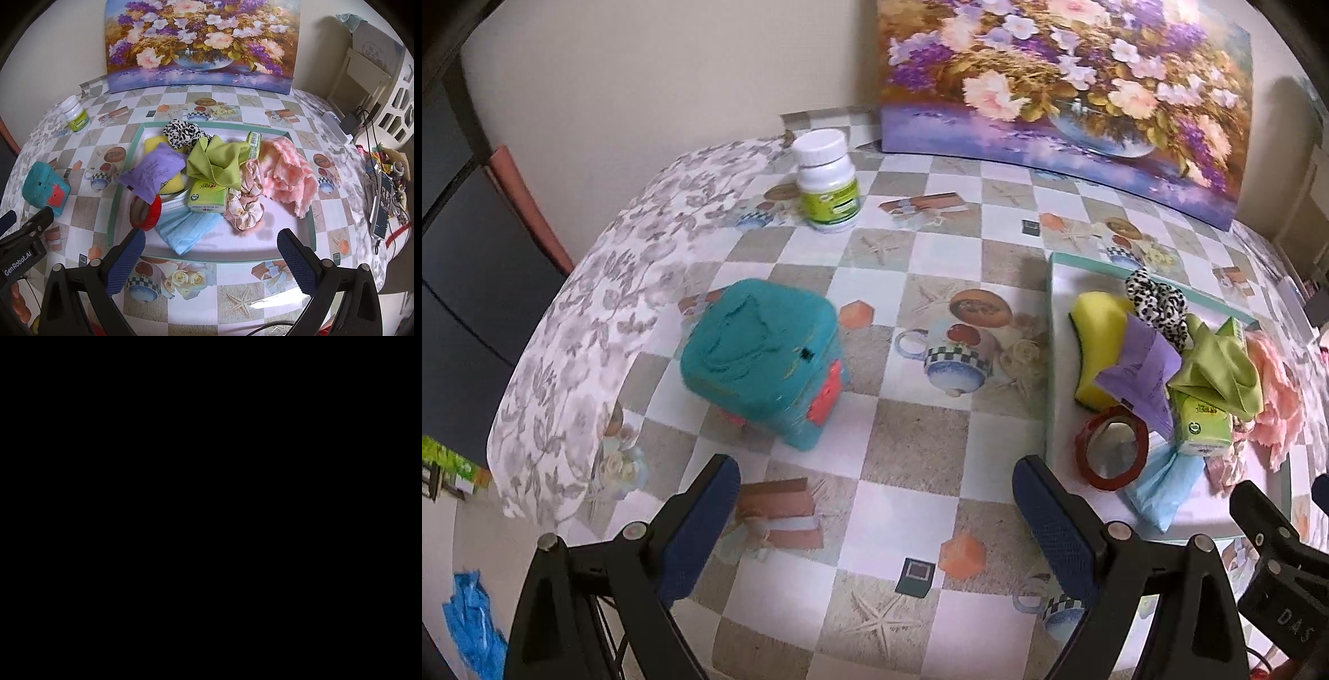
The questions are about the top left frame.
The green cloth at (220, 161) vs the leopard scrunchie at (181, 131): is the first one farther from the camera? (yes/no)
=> no
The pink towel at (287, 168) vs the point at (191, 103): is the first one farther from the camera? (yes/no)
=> no
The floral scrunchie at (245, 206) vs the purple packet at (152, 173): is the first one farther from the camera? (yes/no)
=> yes
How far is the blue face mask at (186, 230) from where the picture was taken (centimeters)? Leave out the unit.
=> 19.7
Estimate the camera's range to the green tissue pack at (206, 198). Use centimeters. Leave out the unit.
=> 19.2
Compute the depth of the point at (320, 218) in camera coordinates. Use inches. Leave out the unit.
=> 9.0
